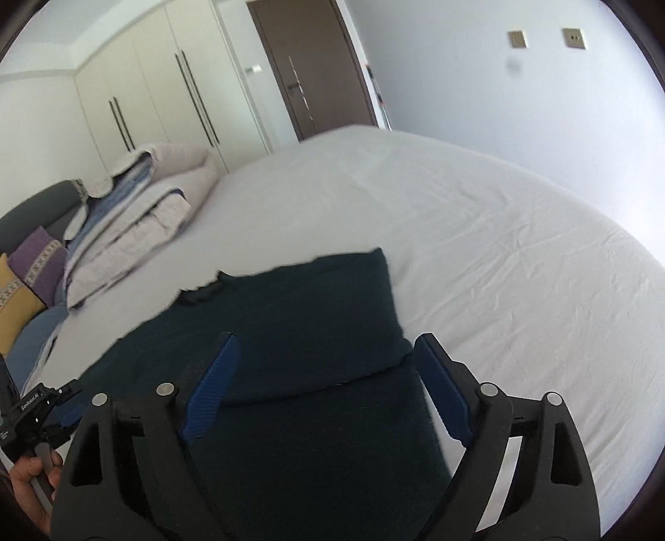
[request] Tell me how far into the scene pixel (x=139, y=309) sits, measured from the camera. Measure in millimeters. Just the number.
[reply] 418
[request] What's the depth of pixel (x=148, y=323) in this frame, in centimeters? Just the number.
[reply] 35.5
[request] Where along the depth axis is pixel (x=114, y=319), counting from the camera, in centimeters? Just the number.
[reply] 42.6
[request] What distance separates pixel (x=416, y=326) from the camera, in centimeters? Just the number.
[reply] 23.3
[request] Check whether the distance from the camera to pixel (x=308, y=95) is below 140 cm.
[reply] nope
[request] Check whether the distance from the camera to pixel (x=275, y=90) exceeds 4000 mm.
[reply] nope
